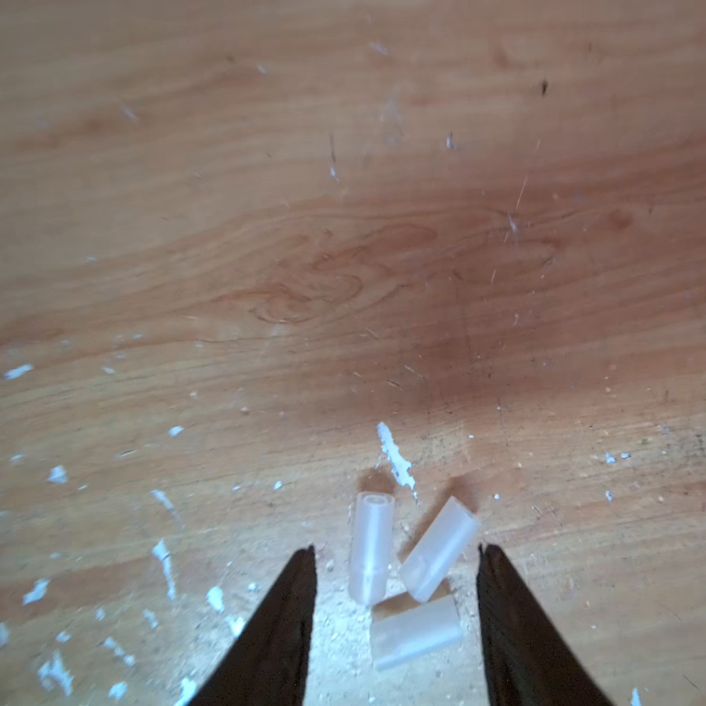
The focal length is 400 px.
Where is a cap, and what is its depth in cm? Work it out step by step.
Pixel: (372, 543)
Edge pixels: (365, 604), (377, 493)
Span in pixels = √((377 - 365)² + (604 - 493)²) = 112 px
Actual span ≈ 4.3 cm
Depth = focal length × actual span / span in pixels = 400 × 4.3 / 112 = 15.4 cm
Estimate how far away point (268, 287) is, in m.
0.168
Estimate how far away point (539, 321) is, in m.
0.170
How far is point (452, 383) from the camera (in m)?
0.169
